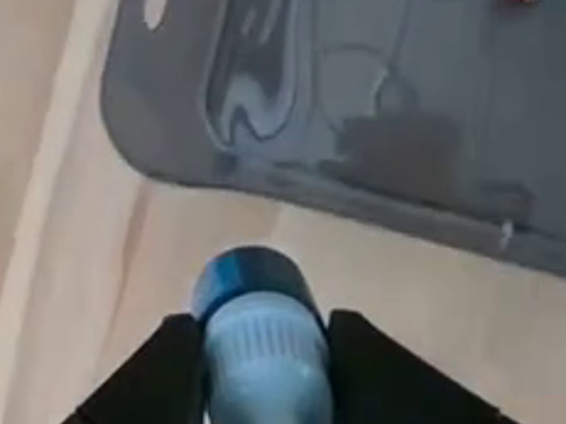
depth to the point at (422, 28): 27.6 cm
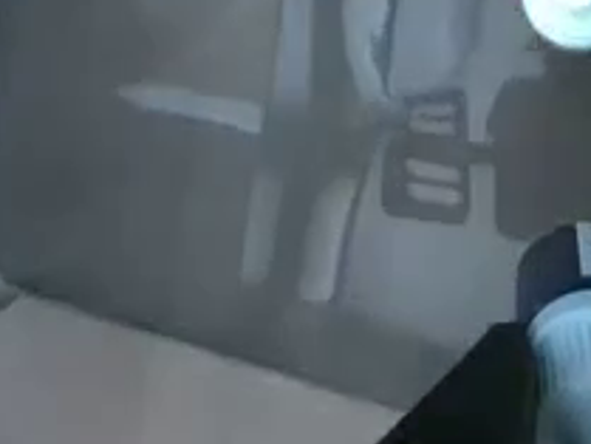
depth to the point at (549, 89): 16.9 cm
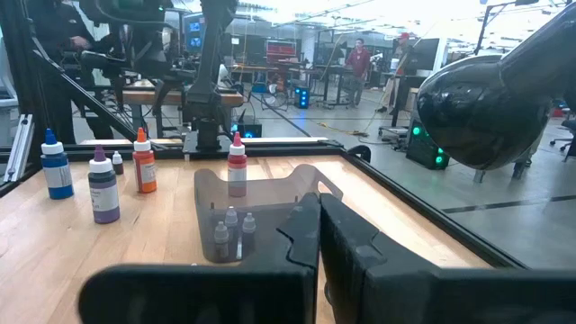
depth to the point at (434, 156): 307.8 cm
